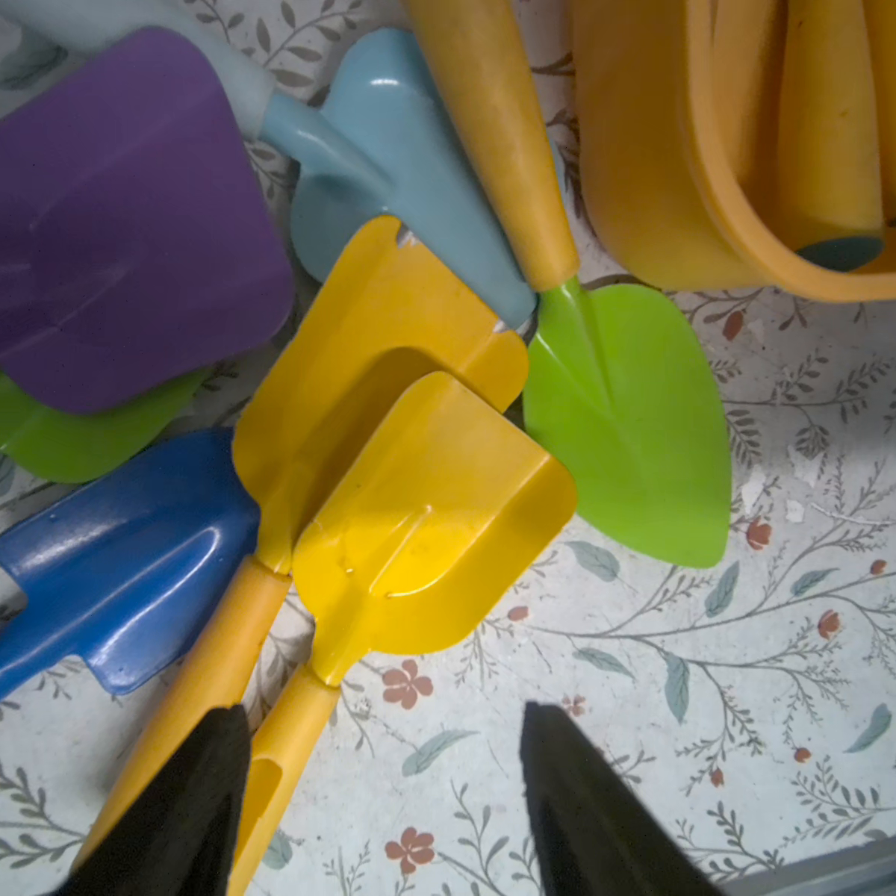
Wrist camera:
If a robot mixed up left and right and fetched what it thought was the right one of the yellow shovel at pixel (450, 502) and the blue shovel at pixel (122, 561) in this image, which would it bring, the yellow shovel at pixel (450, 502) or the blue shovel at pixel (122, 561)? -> the blue shovel
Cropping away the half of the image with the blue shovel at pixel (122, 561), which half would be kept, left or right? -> right
